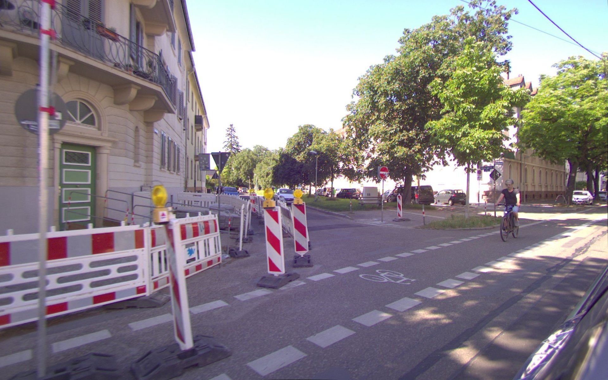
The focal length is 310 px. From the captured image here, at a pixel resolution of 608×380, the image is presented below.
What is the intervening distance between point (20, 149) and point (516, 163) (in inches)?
1435

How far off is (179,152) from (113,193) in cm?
1114

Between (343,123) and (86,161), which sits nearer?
(86,161)

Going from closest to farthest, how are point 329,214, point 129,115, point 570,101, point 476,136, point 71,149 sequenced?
point 71,149 → point 129,115 → point 476,136 → point 329,214 → point 570,101

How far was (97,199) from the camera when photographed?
933 centimetres

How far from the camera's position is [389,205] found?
2210 cm

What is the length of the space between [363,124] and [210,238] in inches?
750

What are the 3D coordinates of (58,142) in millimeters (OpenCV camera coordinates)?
(-6186, -1077, 8061)

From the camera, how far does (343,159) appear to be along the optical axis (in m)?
31.3

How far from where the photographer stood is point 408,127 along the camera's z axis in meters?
21.3

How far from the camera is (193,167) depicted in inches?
1298

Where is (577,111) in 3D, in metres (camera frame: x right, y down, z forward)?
(20.94, -5.42, 23.69)

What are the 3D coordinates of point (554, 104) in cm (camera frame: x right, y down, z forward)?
(2044, -634, 2525)

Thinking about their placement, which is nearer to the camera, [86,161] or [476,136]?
[86,161]

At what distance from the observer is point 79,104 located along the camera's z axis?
350 inches

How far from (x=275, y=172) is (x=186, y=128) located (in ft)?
79.0

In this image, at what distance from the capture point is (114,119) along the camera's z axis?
9.62m

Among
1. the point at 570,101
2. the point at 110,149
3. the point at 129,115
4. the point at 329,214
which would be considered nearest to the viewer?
the point at 110,149

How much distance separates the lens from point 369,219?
15931mm

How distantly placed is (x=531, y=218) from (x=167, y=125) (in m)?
19.6

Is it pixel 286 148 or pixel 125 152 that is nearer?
pixel 125 152

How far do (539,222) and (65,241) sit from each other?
17.7 meters

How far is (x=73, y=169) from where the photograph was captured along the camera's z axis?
8.73 metres
